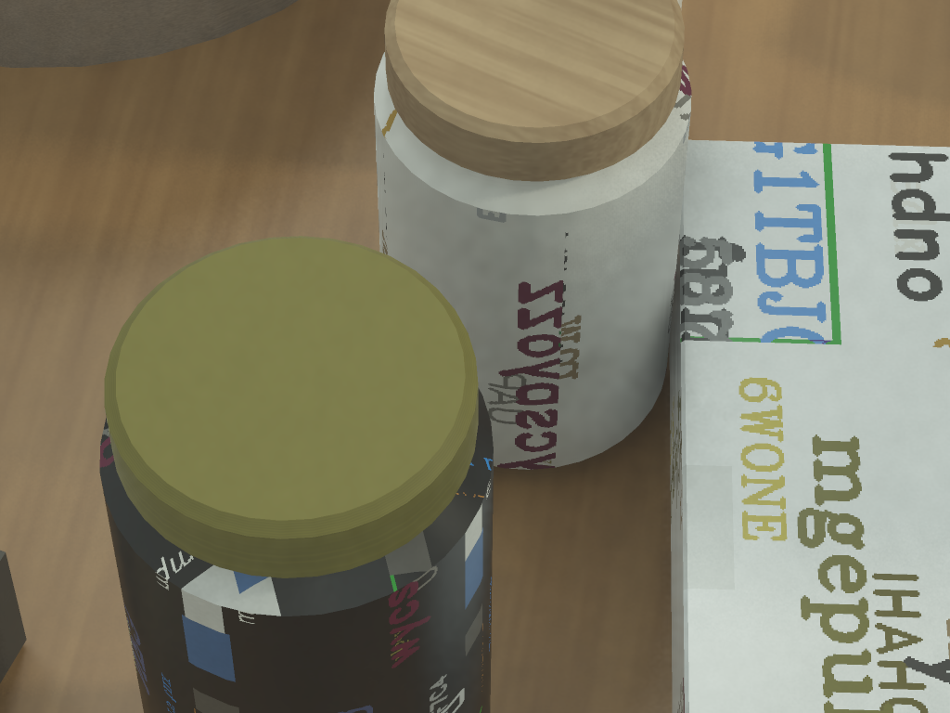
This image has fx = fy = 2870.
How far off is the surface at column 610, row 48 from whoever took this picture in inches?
21.2 inches

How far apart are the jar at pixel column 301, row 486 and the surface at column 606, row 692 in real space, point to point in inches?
6.6 inches

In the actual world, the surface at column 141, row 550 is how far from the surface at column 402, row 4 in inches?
5.6 inches

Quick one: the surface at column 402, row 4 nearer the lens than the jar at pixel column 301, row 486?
no

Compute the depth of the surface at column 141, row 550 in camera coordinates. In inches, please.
17.6 inches

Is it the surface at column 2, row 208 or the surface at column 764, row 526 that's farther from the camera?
the surface at column 2, row 208

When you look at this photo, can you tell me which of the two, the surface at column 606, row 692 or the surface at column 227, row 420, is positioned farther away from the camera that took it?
the surface at column 606, row 692

